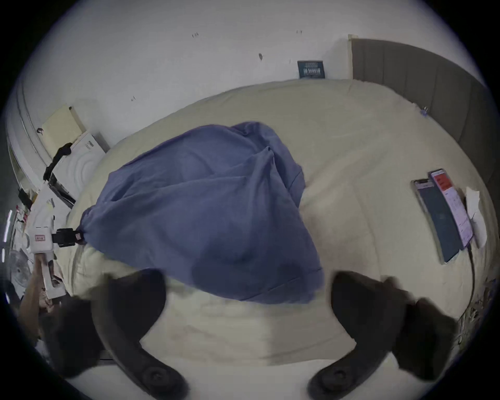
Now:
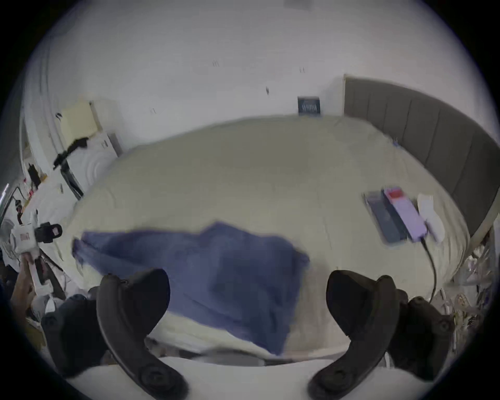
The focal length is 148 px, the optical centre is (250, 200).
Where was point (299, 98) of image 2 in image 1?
[299, 62]
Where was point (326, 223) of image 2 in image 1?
[375, 242]
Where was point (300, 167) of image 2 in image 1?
[320, 141]
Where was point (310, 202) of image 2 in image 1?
[346, 203]
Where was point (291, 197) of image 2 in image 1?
[314, 193]
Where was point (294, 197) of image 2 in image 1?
[320, 194]
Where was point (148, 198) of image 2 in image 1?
hidden
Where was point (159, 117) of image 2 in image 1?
[141, 104]
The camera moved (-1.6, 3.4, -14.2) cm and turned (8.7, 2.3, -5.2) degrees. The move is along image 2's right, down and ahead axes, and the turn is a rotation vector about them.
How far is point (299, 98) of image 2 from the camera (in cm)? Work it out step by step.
Match in image 1: (299, 62)
Lens distortion: too large to triangulate
Estimated depth ≈ 89.1 cm
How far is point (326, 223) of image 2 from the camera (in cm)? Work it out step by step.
Match in image 1: (375, 242)
Lens distortion: too large to triangulate
Estimated depth ≈ 26.4 cm
